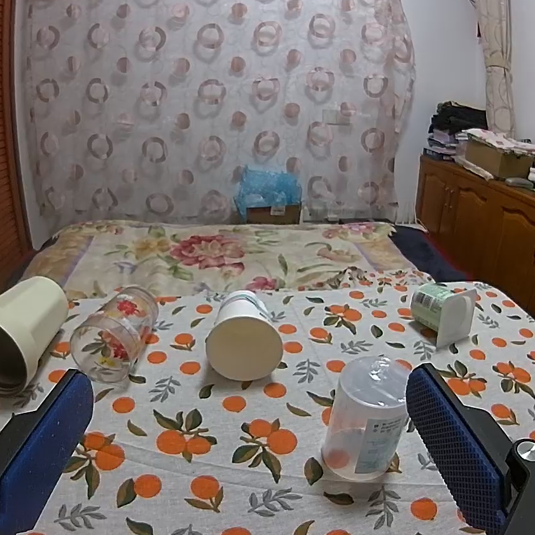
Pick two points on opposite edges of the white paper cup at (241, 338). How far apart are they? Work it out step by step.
Real size ≈ 6.9 cm
Edge pixels: (206, 356), (273, 323)
Size in the image = √((273 - 206)² + (356 - 323)²) = 75 px
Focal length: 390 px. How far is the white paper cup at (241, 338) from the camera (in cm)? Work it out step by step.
Depth = focal length × real size / size in the image = 390 × 6.9 / 75 = 35.9 cm
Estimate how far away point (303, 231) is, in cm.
157.8
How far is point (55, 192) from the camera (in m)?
2.133
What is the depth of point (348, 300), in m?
0.506
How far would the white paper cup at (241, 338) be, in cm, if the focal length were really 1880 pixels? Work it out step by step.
Depth = focal length × real size / size in the image = 1880 × 6.9 / 75 = 173.0 cm
